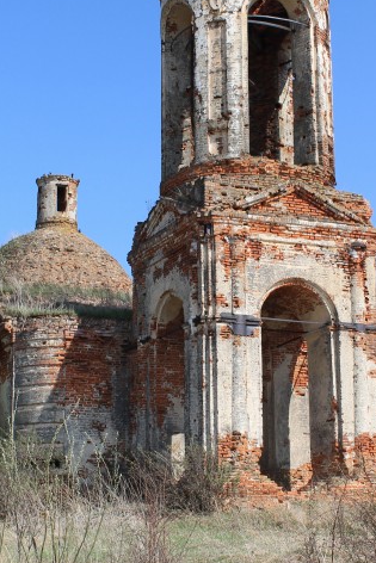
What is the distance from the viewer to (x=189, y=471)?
1539 cm

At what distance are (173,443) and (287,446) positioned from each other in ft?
6.66

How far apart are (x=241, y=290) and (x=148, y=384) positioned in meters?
3.15

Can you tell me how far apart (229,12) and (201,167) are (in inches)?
112

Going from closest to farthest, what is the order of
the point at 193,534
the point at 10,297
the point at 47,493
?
the point at 47,493, the point at 193,534, the point at 10,297

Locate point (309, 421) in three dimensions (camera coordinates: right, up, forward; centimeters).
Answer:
(203, -234, 1769)

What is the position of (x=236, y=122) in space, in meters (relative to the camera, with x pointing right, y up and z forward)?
(0.83, 2.69, 17.77)

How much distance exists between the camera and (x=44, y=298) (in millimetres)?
21516

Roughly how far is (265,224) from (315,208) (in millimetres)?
1062

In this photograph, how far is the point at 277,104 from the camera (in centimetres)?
1989

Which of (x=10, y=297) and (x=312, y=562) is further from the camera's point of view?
(x=10, y=297)

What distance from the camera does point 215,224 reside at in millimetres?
16357

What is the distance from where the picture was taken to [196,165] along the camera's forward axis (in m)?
18.0

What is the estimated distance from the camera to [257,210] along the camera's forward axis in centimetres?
1683

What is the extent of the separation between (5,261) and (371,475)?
11273 millimetres

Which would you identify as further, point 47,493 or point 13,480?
point 13,480

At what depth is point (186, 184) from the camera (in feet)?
58.2

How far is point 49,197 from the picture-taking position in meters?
25.7

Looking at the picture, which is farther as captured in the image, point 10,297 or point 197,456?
point 10,297

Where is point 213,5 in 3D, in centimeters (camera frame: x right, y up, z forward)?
(44, 487, 1850)

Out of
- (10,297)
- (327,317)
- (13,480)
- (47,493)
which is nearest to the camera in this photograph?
(47,493)

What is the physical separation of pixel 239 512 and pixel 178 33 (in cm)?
947

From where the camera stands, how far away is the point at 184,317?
693 inches
